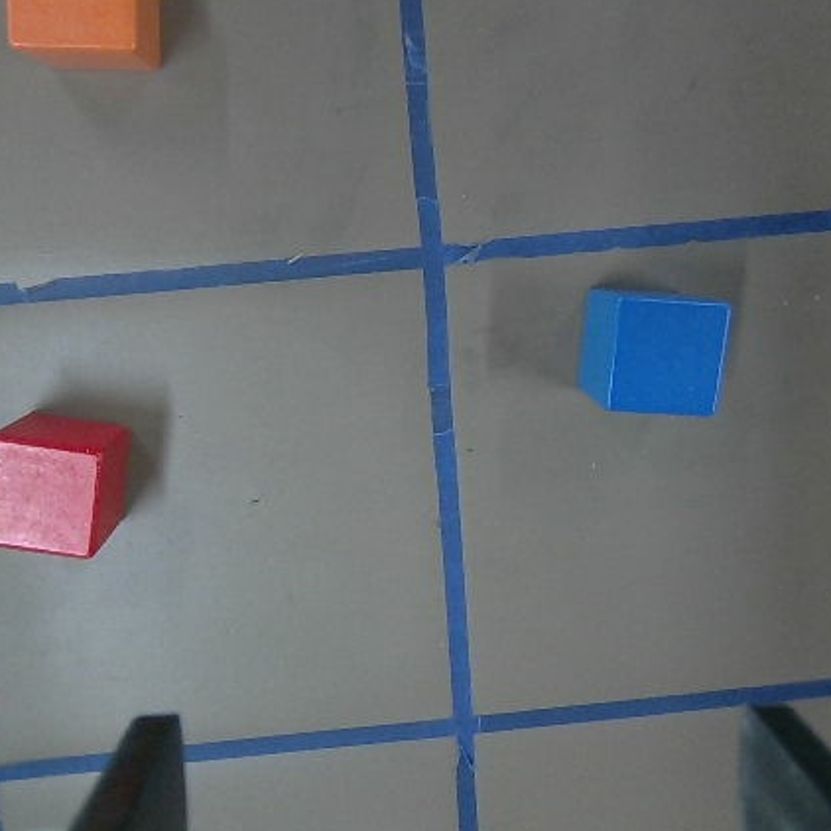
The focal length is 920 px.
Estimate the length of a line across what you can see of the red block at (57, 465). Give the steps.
Real size ≈ 6.3 cm
Edges: (45, 552), (64, 418)
Size in the image = sqrt((64 - 45)^2 + (552 - 418)^2) = 135 px
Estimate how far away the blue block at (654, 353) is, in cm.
40.1
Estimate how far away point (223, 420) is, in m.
0.43
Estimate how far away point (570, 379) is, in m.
0.44
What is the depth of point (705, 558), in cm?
45.6
